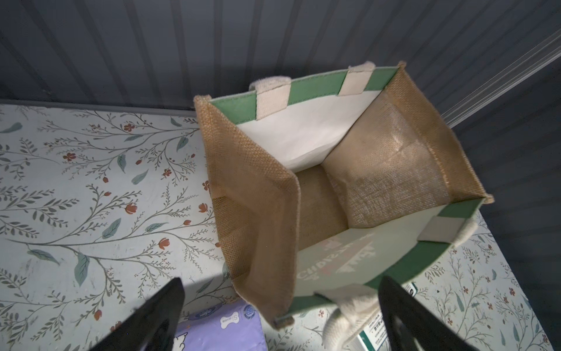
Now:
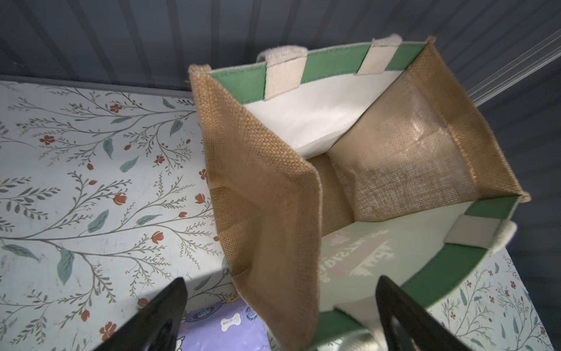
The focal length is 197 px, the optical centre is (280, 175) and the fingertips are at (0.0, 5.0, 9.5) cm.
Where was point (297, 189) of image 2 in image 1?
[284, 193]
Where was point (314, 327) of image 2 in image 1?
[290, 300]
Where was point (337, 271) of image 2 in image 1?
[325, 270]
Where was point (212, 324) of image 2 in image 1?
[213, 321]
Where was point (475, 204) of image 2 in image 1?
[448, 207]
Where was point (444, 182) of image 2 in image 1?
[423, 187]
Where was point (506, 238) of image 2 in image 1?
[467, 234]
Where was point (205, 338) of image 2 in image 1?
[206, 334]
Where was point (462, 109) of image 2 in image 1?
[433, 122]
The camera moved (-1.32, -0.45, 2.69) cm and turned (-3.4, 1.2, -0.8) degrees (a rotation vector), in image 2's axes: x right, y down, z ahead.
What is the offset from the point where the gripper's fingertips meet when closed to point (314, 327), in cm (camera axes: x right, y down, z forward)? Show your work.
Same point in image 1: (290, 300)
Lens distortion: small
With the camera's turn undone = (290, 300) rotated by (3.4, -1.2, 0.8) degrees = (284, 284)
Parallax in y = 284 - 327 = -43 px
Pixels from centre = 284 - 175 = 109 px
Depth = (focal length × move down - pixels from centre × move ahead) / parallax = (197 × (-0.45) - 109 × 2.69) / (-43) = (-88.65 - 293.21) / (-43) = -381.86 / (-43) = 8.9 cm
Right of the camera ≈ 1.5 cm
Down from the camera ≈ 6.4 cm
From the fingertips = (right, down, depth) - fingertips = (1.5, 6.4, 8.9) - (0.0, 5.0, 9.5) = (1.5, 1.4, -0.6) cm
If I closed now, would that point be between the fingertips? yes
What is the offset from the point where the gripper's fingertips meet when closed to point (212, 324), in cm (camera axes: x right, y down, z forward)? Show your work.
Same point in image 1: (213, 321)
Lens distortion: small
With the camera's turn undone = (213, 321) rotated by (3.4, -1.2, 0.8) degrees = (209, 304)
Parallax in y = 304 - 324 = -20 px
Pixels from centre = 304 - 175 = 129 px
Depth = (focal length × move down - pixels from centre × move ahead) / parallax = (197 × (-0.45) - 129 × 2.69) / (-20) = (-88.65 - 347.01) / (-20) = -435.66 / (-20) = 21.8 cm
Right of the camera ≈ -7.5 cm
Down from the camera ≈ 15.5 cm
From the fingertips = (right, down, depth) - fingertips = (-7.5, 15.5, 21.8) - (0.0, 5.0, 9.5) = (-7.5, 10.5, 12.3) cm
If I closed now, would that point be between the fingertips? no
